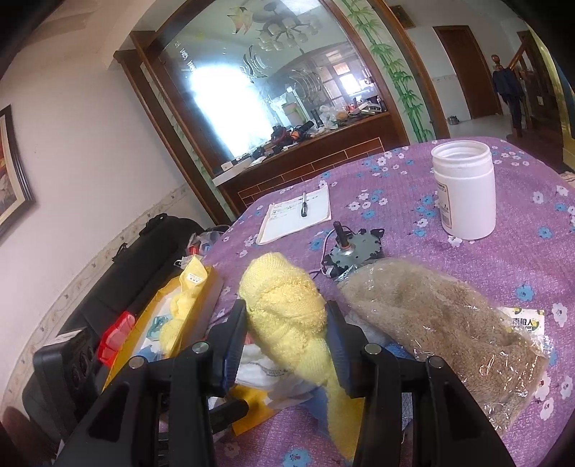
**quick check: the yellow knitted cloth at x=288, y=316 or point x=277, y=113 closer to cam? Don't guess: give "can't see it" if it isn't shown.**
The yellow knitted cloth at x=288, y=316

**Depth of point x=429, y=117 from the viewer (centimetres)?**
89.3cm

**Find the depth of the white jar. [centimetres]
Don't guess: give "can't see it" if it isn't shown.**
17.8cm

